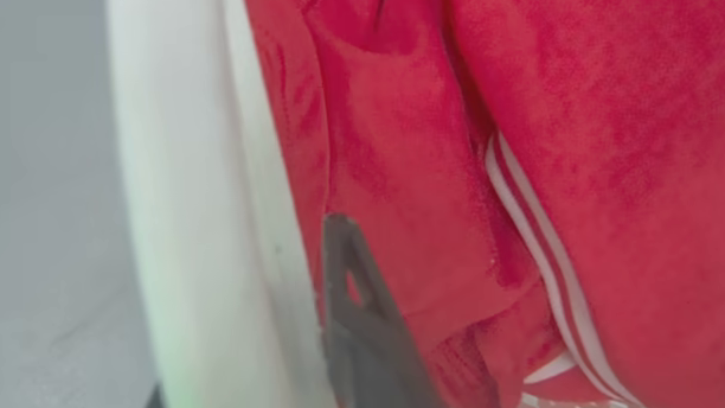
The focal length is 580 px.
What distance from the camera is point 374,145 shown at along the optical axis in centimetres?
19.1

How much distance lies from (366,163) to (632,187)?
0.09 m

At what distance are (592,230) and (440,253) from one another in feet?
0.16

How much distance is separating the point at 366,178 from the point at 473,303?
54 mm

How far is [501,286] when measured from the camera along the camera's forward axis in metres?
0.20

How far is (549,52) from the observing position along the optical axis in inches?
7.85

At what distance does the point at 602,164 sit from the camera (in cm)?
19.9

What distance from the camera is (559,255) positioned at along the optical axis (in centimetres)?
20.0

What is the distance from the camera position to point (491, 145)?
208 millimetres

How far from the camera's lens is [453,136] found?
204 millimetres

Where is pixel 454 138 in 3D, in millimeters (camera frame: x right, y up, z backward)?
(31, 23, -204)

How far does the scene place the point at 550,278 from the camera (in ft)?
0.67

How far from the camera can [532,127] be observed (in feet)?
0.65

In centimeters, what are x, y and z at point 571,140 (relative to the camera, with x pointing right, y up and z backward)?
(6.9, 2.1, -19.9)

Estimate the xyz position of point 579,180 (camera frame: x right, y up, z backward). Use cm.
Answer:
(7.1, 0.8, -19.9)

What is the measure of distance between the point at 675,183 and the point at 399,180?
91mm

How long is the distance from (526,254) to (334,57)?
9.6 centimetres
